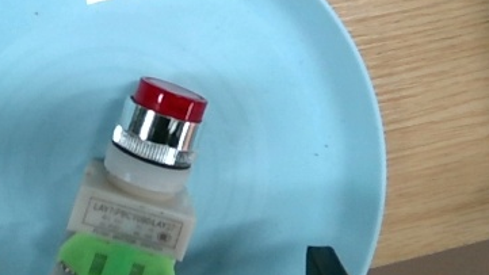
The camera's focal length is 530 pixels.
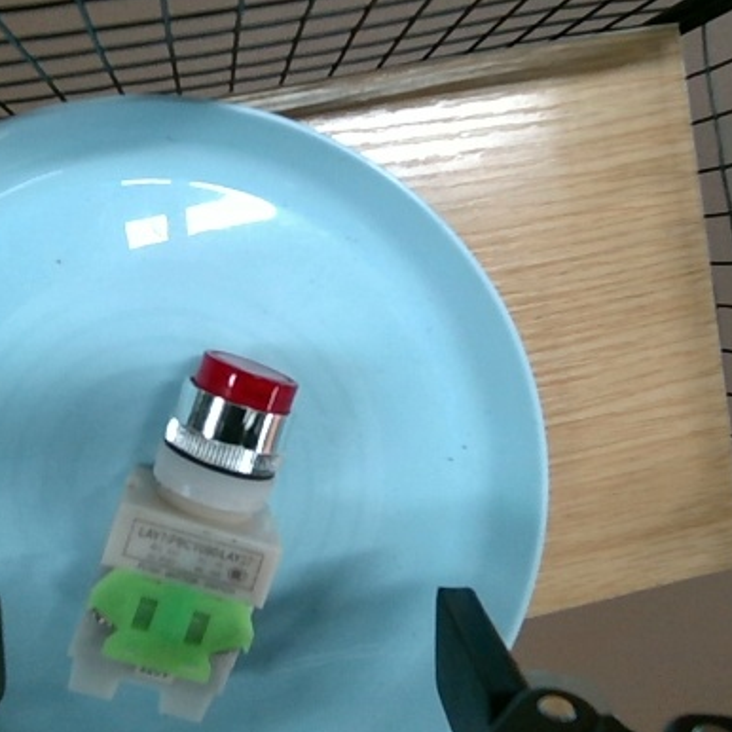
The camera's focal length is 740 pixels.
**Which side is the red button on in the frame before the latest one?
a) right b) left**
b

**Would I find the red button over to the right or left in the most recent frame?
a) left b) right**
a

